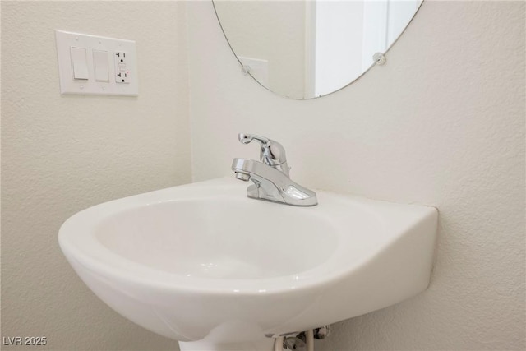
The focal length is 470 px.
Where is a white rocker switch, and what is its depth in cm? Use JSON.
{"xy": [79, 64], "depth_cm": 88.6}
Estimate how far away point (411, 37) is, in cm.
70.5
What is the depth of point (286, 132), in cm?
88.6
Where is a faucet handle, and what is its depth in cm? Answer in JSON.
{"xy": [268, 151], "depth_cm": 77.9}
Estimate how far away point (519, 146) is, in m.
0.63
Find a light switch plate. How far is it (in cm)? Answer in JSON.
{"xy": [91, 65], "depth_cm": 90.4}
